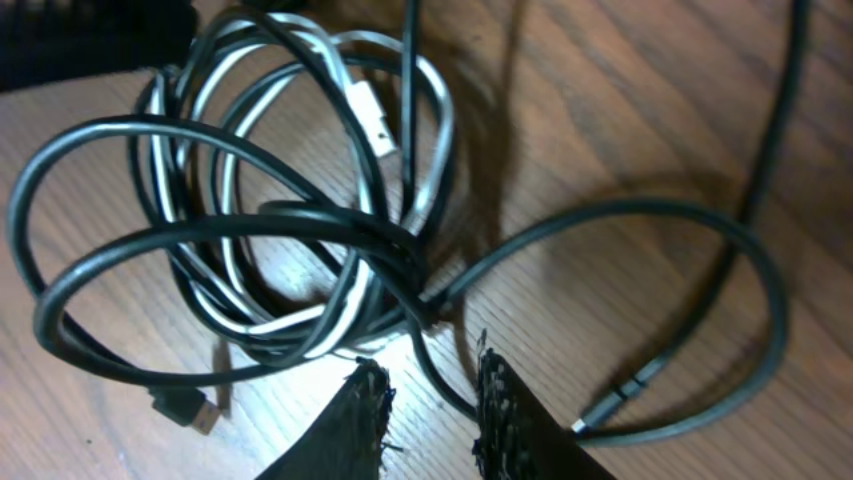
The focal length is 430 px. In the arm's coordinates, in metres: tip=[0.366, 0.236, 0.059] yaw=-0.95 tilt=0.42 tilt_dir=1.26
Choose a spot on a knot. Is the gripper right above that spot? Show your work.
Knot: pixel (405, 272)
Where the gripper would land: (470, 315)
Error right in the image ≈ -0.013 m
Error up in the image ≈ 0.023 m
Image right, in the arm's axes = (cos(yaw), sin(yaw)) = (cos(-0.95), sin(-0.95)) = (0.582, -0.813)
Image up, in the arm's axes = (-sin(yaw), cos(yaw)) = (0.813, 0.582)
Move = error right × image right + error up × image up = -0.013 × (0.582, -0.813) + 0.023 × (0.813, 0.582) = (0.011, 0.024) m
Goal = tip + move = (0.366, 0.236) + (0.011, 0.024) = (0.377, 0.260) m
Distance to move = √(0.011² + 0.024²) = 0.026 m
Lined up (within 0.02 m)? 0.026 ≥ 0.02, so no
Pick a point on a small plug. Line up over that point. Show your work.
Small plug: pixel (627, 392)
Where the gripper would land: (470, 315)
Error right in the image ≈ 0.054 m
Error up in the image ≈ -0.023 m
Image right, in the arm's axes = (cos(yaw), sin(yaw)) = (cos(-0.95), sin(-0.95)) = (0.582, -0.813)
Image up, in the arm's axes = (-sin(yaw), cos(yaw)) = (0.813, 0.582)
Move = error right × image right + error up × image up = 0.054 × (0.582, -0.813) + (-0.023) × (0.813, 0.582) = (0.013, -0.057) m
Goal = tip + move = (0.366, 0.236) + (0.013, -0.057) = (0.379, 0.179) m
Distance to move = √(0.013² + (-0.057)²) = 0.058 m
Already lined up (within 0.02 m)? 0.058 ≥ 0.02, so no
